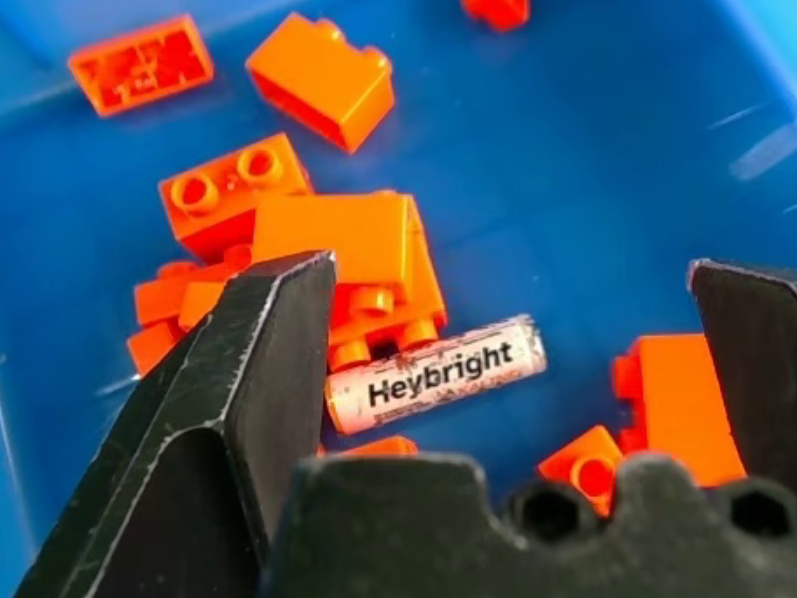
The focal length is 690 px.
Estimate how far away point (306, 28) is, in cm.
16.8
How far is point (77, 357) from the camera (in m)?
0.159
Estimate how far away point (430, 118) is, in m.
0.177
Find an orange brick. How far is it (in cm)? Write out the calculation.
Pixel: (332, 86)
Edge pixels: (266, 40), (384, 115)
Span in pixels = √((384 − 266)² + (115 − 40)²) = 140 px
Actual span ≈ 3.4 cm
Distance = focal length × actual span ÷ span in pixels = 690 × 3.4 ÷ 140 = 16.8 cm
